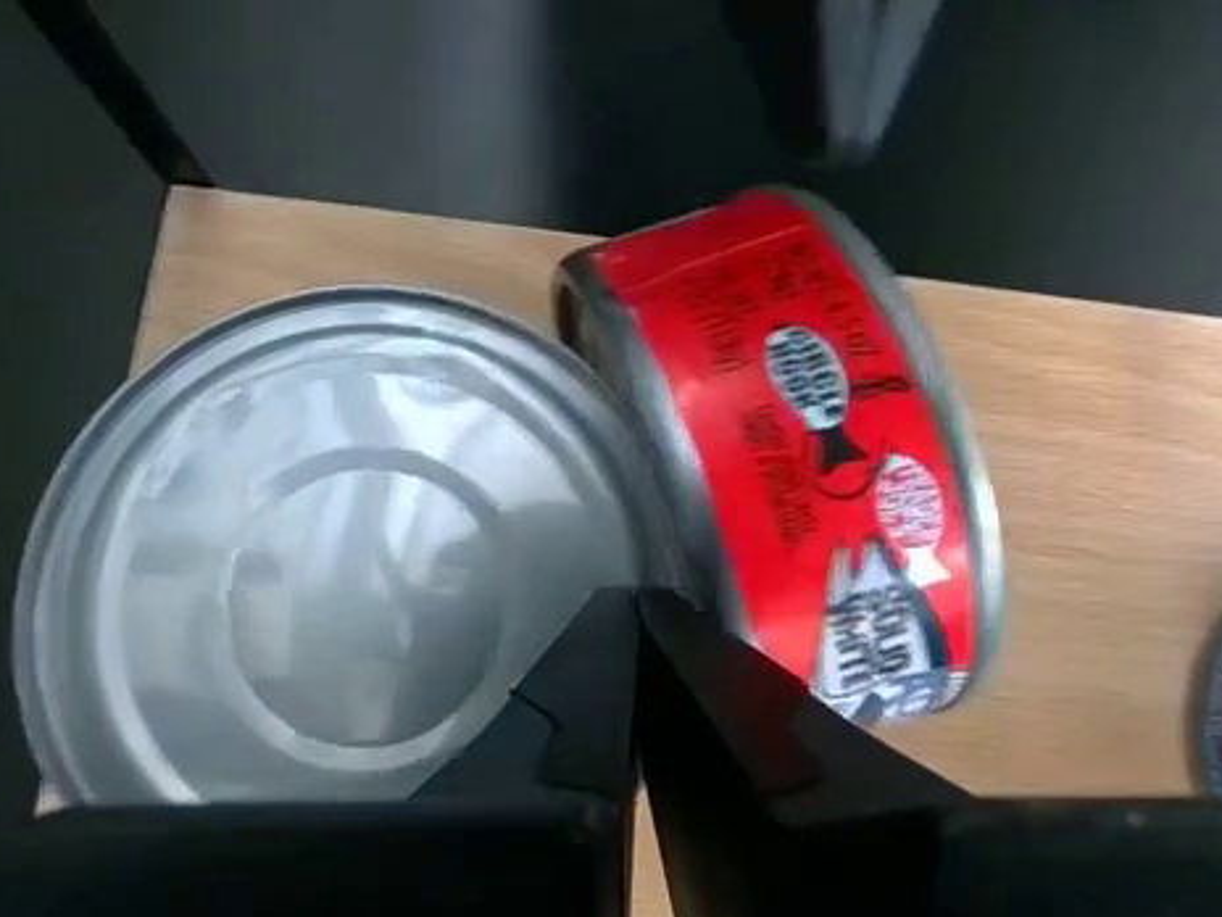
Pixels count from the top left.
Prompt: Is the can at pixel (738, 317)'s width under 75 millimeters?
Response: yes

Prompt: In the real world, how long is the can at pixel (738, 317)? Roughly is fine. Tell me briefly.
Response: It measures roughly 73 millimeters.

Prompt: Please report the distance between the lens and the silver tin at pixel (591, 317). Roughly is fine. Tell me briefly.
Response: It's 114 millimeters away.

